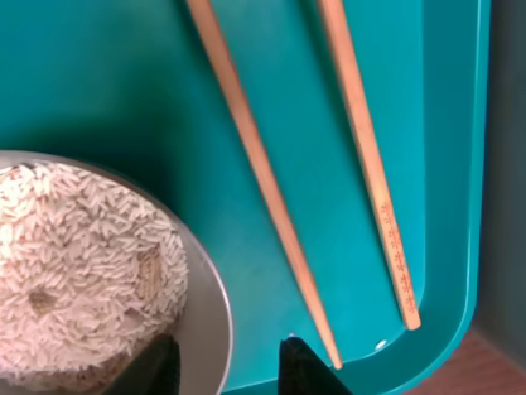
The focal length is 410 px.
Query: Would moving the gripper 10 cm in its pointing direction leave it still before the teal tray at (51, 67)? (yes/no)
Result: No.
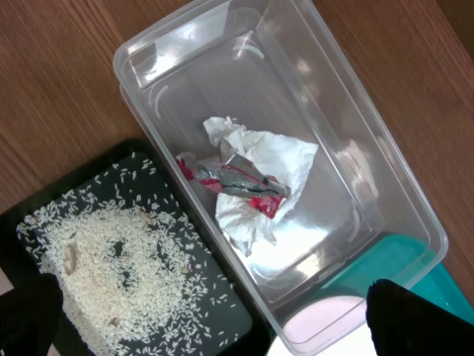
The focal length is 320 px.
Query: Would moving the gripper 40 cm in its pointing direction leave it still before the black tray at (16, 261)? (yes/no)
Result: No.
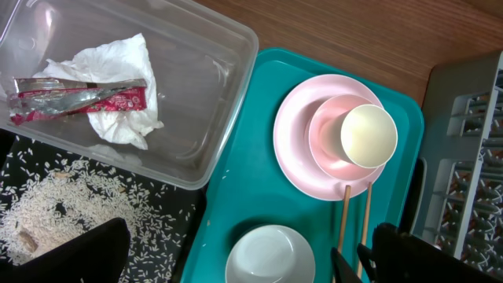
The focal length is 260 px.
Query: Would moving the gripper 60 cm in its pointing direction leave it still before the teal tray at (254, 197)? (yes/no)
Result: No.
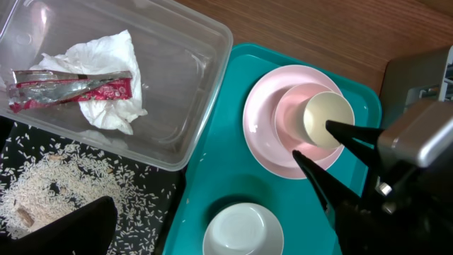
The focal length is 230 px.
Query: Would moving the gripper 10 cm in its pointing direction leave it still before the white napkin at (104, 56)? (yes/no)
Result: Yes.
